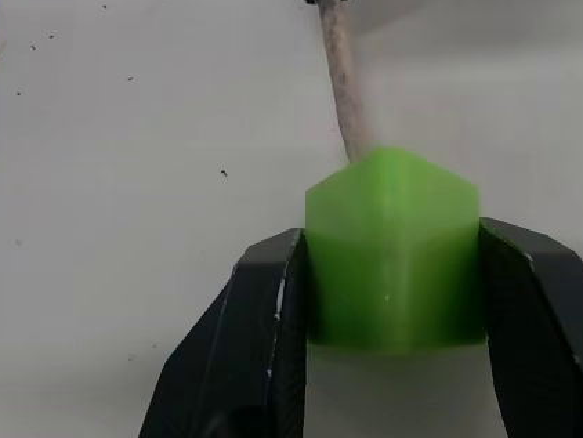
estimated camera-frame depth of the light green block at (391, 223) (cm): 8.0
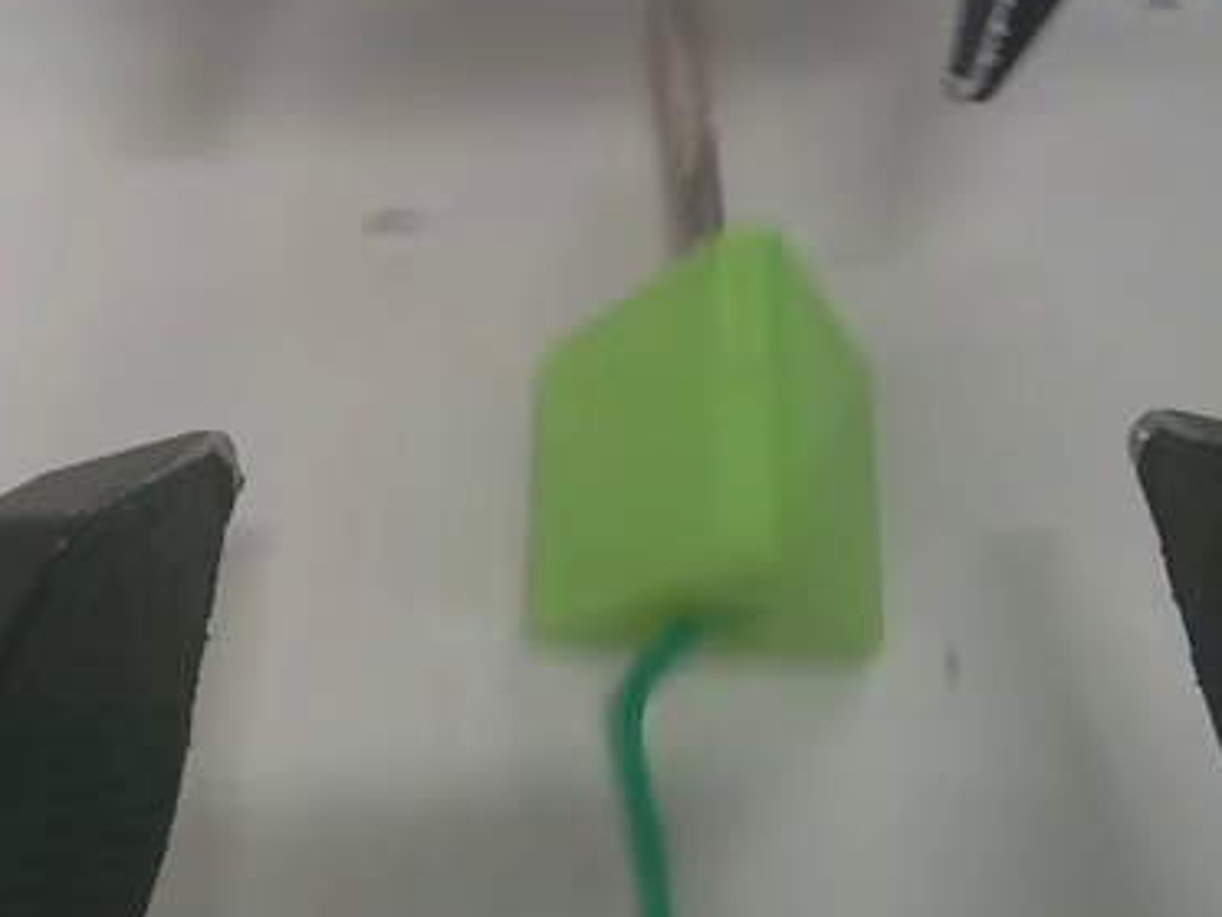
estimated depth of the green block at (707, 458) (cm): 9.9
